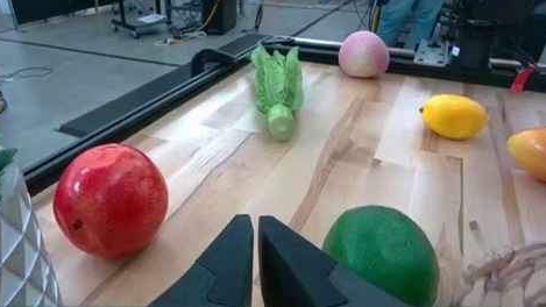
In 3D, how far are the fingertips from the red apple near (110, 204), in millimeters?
165 millimeters
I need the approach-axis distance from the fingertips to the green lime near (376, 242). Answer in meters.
0.088 meters
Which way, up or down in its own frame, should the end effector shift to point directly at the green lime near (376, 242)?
down
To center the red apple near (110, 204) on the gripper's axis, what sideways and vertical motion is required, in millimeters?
left by 85 millimeters, down by 54 millimeters
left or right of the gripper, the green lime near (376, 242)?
right
